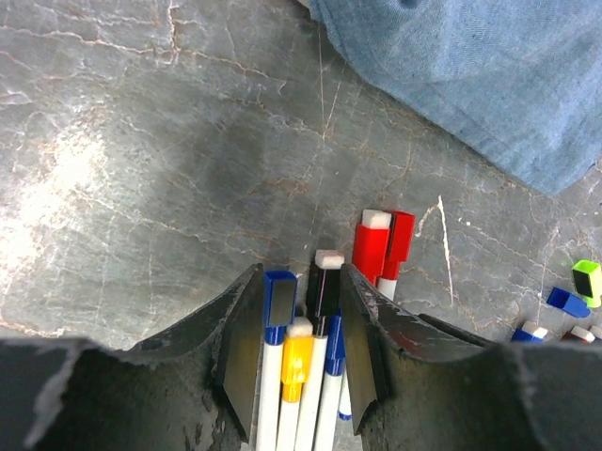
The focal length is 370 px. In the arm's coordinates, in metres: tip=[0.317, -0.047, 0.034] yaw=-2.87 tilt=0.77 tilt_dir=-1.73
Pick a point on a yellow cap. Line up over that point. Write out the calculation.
Yellow cap: pixel (297, 348)
Going straight down, the gripper lands at: (283, 258)
Error right in the image ≈ 0.003 m
Error up in the image ≈ -0.040 m
Image right, in the arm's axes = (cos(yaw), sin(yaw)) = (cos(-2.87), sin(-2.87)) = (-0.963, -0.268)
Image up, in the arm's axes = (-sin(yaw), cos(yaw)) = (0.268, -0.963)
Move = error right × image right + error up × image up = 0.003 × (-0.963, -0.268) + (-0.040) × (0.268, -0.963) = (-0.014, 0.038) m
Target = tip + move = (0.317, -0.047) + (-0.014, 0.038) = (0.303, -0.009) m
Length of the move = √((-0.014)² + 0.038²) = 0.040 m
Lined up before moving (within 0.02 m)? 0.040 ≥ 0.02, so no
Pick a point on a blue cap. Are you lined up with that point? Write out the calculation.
Blue cap: pixel (278, 284)
Going straight down, the gripper lands at: (283, 258)
Error right in the image ≈ -0.006 m
Error up in the image ≈ -0.008 m
Image right, in the arm's axes = (cos(yaw), sin(yaw)) = (cos(-2.87), sin(-2.87)) = (-0.963, -0.268)
Image up, in the arm's axes = (-sin(yaw), cos(yaw)) = (0.268, -0.963)
Move = error right × image right + error up × image up = -0.006 × (-0.963, -0.268) + (-0.008) × (0.268, -0.963) = (0.004, 0.009) m
Target = tip + move = (0.317, -0.047) + (0.004, 0.009) = (0.321, -0.038) m
Length of the move = √(0.004² + 0.009²) = 0.010 m
Lined up (within 0.02 m)? 0.010 < 0.02, so yes
